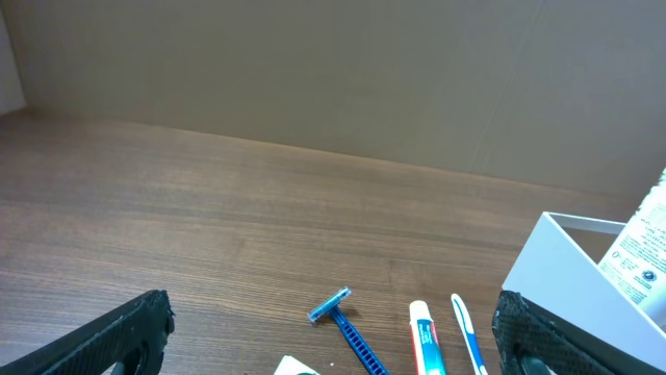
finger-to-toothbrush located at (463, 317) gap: 26.3 cm.
